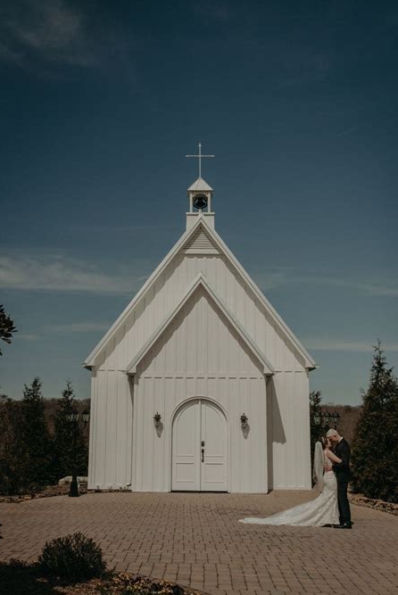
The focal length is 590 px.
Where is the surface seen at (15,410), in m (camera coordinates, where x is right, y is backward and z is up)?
(-7.50, -24.08, -4.64)

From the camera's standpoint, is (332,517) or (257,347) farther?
(257,347)

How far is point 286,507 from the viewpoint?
16.1m

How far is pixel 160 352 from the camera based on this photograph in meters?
19.5

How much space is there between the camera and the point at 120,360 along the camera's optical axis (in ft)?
69.0

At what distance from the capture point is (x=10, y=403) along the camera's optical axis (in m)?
23.8

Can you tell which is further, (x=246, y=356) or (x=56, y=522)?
(x=246, y=356)

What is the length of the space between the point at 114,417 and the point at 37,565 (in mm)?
11851

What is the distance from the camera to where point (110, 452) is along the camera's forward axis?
2013 cm

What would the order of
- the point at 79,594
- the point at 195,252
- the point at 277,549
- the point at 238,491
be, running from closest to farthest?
the point at 79,594, the point at 277,549, the point at 238,491, the point at 195,252

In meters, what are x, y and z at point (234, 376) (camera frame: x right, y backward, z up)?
(1.16, -19.42, -2.62)

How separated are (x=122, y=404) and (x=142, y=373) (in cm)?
187

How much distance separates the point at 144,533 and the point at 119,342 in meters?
9.95

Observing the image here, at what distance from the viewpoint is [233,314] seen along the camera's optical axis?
815 inches

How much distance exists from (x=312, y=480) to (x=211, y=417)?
531 centimetres

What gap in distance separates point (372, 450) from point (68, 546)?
12.6 metres

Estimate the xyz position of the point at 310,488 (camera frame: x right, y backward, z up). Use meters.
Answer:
(3.89, -20.45, -6.64)

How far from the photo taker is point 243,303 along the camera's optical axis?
21861 millimetres

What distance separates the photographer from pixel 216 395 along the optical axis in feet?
63.5

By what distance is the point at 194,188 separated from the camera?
2370 cm

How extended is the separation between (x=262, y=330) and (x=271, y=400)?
2.54m

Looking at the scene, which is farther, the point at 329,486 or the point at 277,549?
the point at 329,486

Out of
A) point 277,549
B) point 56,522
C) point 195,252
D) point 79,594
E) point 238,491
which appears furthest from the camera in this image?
point 195,252
